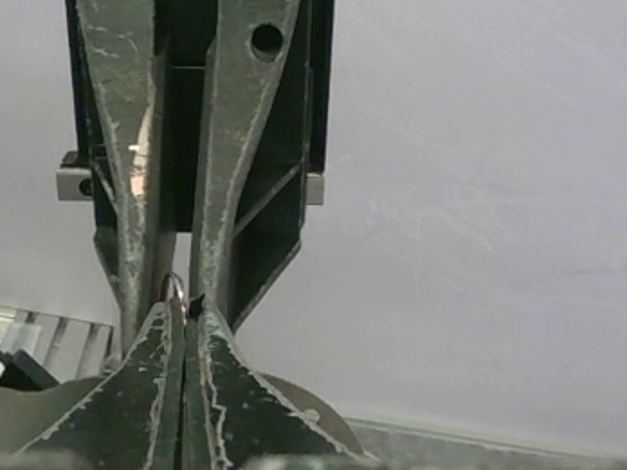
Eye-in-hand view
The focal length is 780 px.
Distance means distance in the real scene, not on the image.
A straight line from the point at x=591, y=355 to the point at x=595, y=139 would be 216 millimetres long.
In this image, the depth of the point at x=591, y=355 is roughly 782 millimetres.
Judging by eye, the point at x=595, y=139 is 691 millimetres from the camera.
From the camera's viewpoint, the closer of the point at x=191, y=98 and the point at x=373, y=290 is the point at x=191, y=98.
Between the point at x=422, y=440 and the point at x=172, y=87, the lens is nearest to the point at x=172, y=87.
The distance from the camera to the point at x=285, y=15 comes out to 181 millimetres.
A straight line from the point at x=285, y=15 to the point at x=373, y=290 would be 560 millimetres long.
